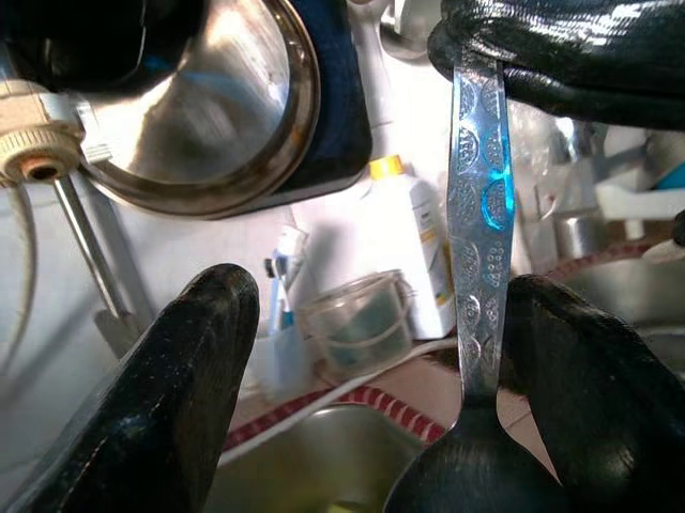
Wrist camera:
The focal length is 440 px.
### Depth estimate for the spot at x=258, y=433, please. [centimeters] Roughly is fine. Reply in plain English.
The spot at x=258, y=433 lies at roughly 43 centimeters from the camera.

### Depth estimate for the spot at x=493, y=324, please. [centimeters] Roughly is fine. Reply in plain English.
The spot at x=493, y=324 lies at roughly 9 centimeters from the camera.

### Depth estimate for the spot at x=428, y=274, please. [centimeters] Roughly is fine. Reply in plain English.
The spot at x=428, y=274 lies at roughly 51 centimeters from the camera.

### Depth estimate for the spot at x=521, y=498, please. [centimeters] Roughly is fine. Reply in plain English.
The spot at x=521, y=498 lies at roughly 8 centimeters from the camera.

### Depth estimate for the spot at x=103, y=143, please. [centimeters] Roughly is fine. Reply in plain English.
The spot at x=103, y=143 lies at roughly 27 centimeters from the camera.

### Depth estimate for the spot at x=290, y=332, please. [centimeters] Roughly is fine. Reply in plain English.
The spot at x=290, y=332 lies at roughly 47 centimeters from the camera.

